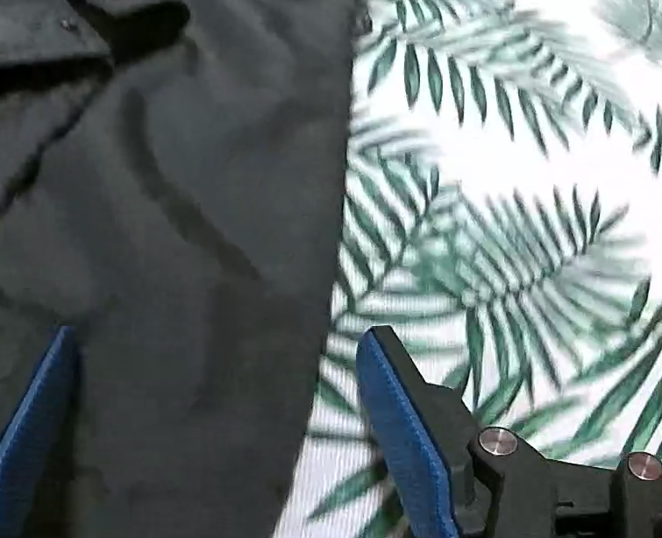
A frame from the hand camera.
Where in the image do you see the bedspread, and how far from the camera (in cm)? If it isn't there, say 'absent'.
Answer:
(580, 136), 22 cm
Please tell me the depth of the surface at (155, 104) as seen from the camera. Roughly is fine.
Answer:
about 16 cm
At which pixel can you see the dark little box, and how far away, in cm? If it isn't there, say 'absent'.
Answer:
absent
